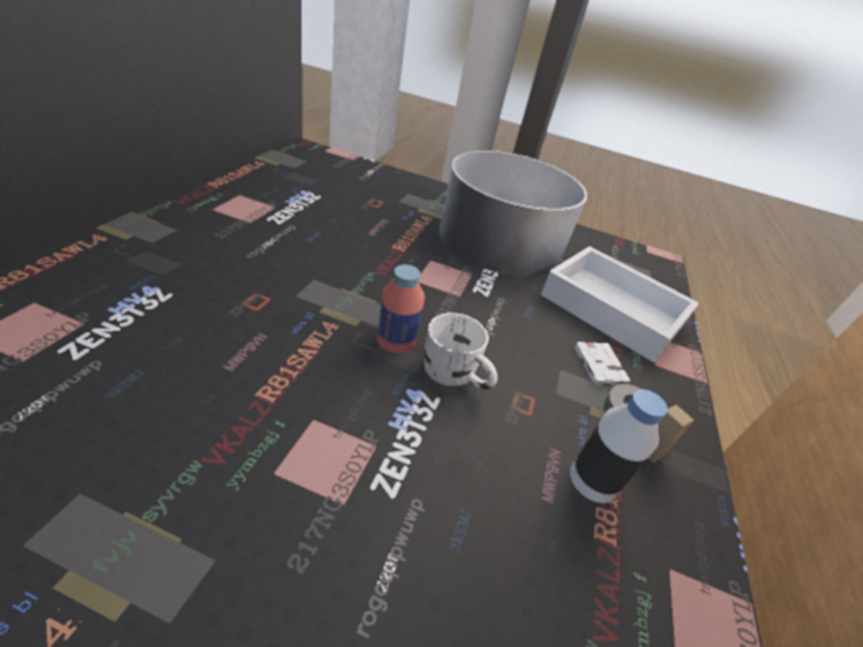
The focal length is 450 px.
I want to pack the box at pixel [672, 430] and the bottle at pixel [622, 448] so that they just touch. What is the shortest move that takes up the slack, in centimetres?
5.6
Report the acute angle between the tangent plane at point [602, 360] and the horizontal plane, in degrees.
0
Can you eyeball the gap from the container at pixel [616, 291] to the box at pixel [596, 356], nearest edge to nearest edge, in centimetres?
3.5
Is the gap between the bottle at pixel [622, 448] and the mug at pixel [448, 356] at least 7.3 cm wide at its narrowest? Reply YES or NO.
YES
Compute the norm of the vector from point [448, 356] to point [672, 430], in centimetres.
25.2
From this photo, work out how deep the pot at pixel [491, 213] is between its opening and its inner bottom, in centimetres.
12.3
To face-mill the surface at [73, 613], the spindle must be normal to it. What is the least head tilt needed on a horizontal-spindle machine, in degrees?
90
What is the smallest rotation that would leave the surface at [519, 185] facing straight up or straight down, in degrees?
90
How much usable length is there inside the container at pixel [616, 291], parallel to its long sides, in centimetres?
17.9
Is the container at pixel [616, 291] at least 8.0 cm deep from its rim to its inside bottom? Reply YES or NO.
NO
